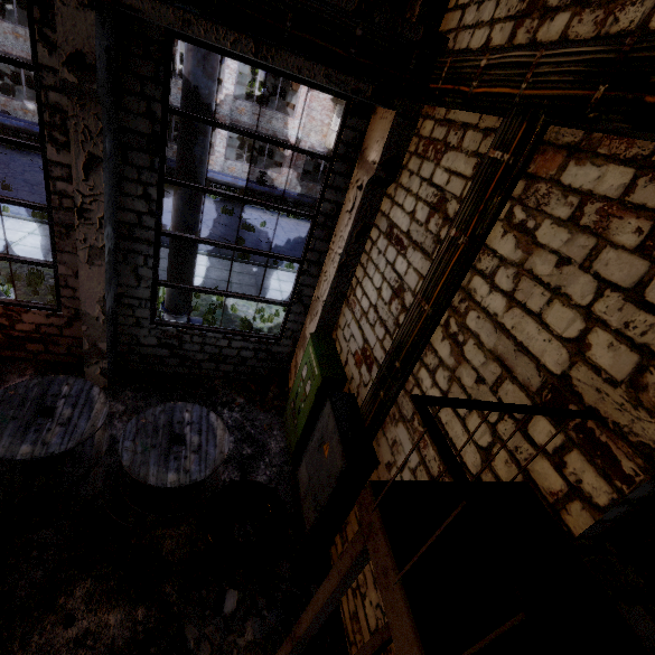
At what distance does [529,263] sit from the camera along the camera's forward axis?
3220 mm

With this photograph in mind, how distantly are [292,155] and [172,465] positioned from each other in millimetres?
23198

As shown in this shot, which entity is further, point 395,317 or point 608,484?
point 395,317

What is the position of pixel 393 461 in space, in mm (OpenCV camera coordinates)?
(870, 1784, 4767)

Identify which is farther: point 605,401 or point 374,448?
point 374,448

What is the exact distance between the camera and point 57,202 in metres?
5.94

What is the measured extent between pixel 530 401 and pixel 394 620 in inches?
76.7

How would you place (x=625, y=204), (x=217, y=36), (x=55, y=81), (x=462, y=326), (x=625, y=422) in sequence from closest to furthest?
(x=625, y=422) → (x=625, y=204) → (x=462, y=326) → (x=217, y=36) → (x=55, y=81)

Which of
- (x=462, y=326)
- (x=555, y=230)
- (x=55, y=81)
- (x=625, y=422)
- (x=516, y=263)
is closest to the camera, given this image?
(x=625, y=422)

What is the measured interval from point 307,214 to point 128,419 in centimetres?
540

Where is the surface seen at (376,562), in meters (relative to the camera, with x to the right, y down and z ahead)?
(0.30, 1.45, 2.21)

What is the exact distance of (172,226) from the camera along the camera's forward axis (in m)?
7.58

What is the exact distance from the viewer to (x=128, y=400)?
7.38 meters

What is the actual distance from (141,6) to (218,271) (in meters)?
10.6

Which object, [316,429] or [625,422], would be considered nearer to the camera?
[625,422]

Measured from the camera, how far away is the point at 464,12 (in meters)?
4.74

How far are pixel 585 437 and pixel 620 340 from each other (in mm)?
708

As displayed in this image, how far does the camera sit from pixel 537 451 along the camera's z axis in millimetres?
2689

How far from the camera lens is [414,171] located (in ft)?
17.5

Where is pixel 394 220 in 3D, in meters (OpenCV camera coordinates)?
(1.06, -1.71, 5.73)

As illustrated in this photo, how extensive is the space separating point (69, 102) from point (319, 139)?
21.7m

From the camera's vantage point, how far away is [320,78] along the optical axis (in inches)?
193

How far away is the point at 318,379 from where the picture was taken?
6.40 m
